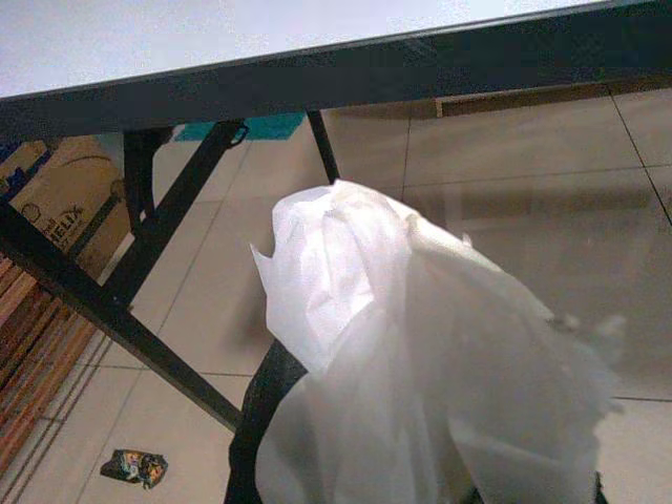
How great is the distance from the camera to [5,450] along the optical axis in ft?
2.974

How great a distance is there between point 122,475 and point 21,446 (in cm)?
31.5

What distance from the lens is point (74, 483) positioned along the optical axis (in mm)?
844

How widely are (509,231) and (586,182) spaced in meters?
0.223

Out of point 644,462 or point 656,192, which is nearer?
point 644,462

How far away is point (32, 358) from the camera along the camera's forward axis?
1.009 m

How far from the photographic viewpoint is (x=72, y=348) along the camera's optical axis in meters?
1.012

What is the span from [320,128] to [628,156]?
71.5 centimetres

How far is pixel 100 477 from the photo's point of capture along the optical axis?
83.5 cm

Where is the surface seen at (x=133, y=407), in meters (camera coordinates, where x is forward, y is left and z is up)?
(0.906, 0.441, -0.335)

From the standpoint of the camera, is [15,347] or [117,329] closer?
[117,329]

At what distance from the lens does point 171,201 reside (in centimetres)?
54.6

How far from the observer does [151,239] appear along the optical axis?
1.631 ft

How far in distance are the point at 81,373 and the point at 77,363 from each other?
36 mm

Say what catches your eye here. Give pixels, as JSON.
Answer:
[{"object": "white tissue", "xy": [420, 347]}]

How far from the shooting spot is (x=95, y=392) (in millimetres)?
961

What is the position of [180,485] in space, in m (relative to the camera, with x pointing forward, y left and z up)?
(0.781, 0.295, -0.433)
